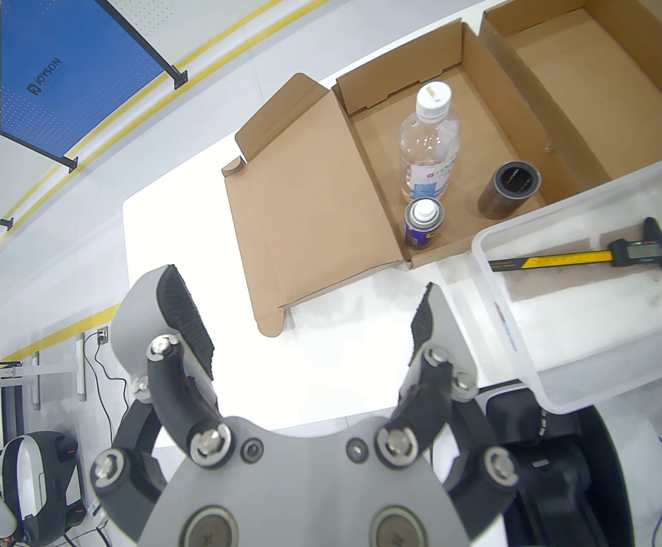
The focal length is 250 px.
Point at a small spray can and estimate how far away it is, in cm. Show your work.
Position in the image: (425, 222)
Edge pixels: (404, 223), (442, 223)
Size in pixels = 442 - 404 = 38 px
Physical size: about 4.2 cm
Depth = focal length * physical size / size in pixels = 250 * 4.2 / 38 = 27.6 cm
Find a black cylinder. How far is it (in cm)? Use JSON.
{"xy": [510, 189], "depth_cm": 30.6}
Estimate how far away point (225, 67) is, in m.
1.767
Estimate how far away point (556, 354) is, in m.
0.301
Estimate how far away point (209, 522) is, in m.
0.049
